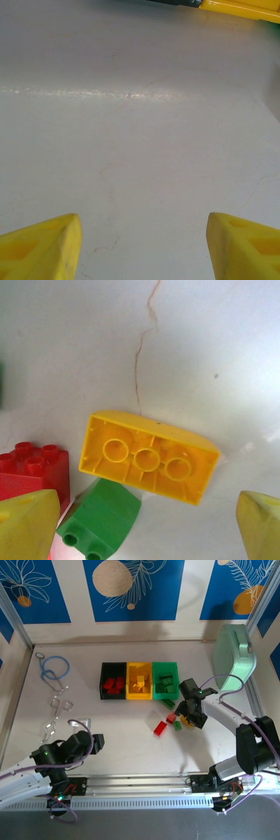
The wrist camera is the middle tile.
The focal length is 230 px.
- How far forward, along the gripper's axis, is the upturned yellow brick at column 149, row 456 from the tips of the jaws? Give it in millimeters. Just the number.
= 29
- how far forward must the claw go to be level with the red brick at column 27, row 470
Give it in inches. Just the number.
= 0.9
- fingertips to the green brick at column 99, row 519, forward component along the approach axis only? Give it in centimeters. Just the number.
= 1.8
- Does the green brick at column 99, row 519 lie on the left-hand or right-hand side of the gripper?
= left
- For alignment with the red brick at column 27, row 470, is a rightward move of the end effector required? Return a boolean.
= false
